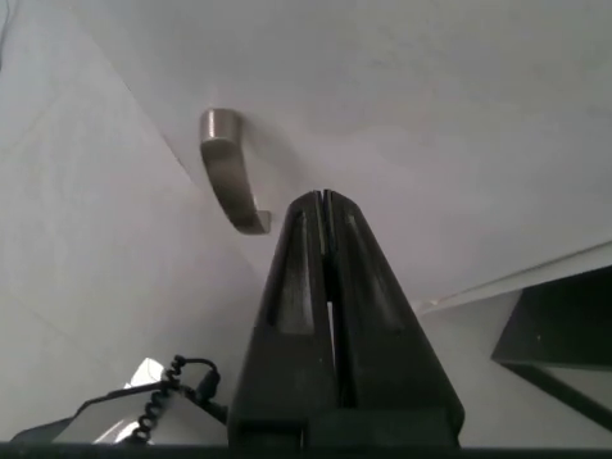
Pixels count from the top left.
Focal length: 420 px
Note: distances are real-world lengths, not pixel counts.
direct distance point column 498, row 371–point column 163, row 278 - 78.5 centimetres.
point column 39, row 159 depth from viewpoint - 105.5 centimetres.
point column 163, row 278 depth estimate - 97.6 centimetres.
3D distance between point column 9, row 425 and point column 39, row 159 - 64.5 centimetres.
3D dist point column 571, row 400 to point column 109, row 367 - 100.7 centimetres.
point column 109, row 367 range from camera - 93.7 centimetres.
